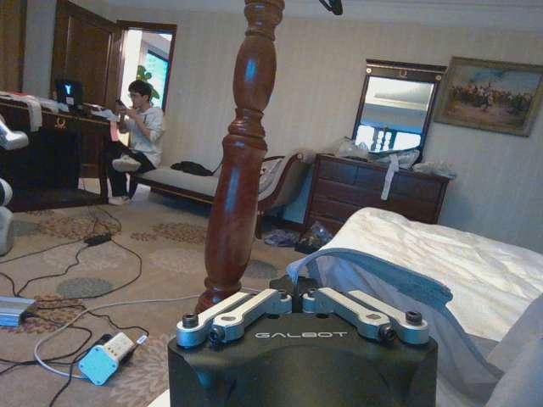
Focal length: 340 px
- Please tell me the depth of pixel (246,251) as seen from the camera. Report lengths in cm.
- about 70cm
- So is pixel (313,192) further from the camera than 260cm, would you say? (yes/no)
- yes
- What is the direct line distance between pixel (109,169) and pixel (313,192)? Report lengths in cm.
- about 199cm
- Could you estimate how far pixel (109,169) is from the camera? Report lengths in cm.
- about 323cm
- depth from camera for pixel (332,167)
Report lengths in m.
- about 3.13m
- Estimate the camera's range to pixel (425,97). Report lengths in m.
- about 3.22m
